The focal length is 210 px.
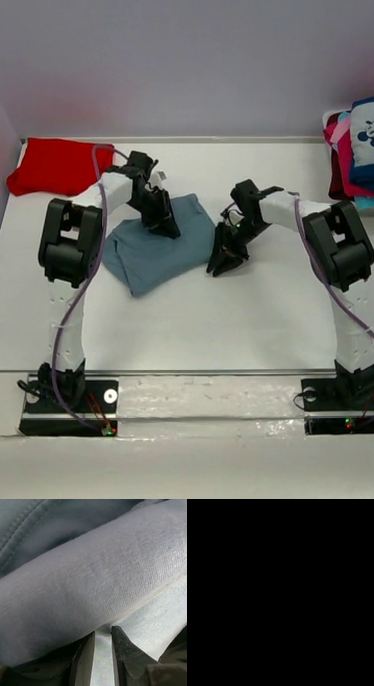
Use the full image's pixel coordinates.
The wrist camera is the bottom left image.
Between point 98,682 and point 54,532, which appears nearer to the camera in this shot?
point 54,532

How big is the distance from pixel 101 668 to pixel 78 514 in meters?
0.106

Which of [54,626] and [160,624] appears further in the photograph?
[160,624]

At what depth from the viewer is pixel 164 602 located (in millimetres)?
152

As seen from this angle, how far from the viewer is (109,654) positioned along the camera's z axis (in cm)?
15.0

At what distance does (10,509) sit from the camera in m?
0.098

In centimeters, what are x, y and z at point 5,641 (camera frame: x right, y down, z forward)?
(-4.2, 2.4, 10.3)

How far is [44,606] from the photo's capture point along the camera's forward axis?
98mm

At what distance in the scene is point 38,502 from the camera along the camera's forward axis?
100 millimetres

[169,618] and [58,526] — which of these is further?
[169,618]

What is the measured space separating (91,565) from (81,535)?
2.6cm

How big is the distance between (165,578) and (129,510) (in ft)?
0.155

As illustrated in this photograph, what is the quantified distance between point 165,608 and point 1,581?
0.112 meters

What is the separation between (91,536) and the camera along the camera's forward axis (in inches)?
4.19

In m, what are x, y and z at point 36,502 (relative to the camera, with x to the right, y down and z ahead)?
(-0.026, -0.041, 0.100)

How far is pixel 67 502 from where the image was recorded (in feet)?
0.358

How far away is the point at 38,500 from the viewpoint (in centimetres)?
10.0
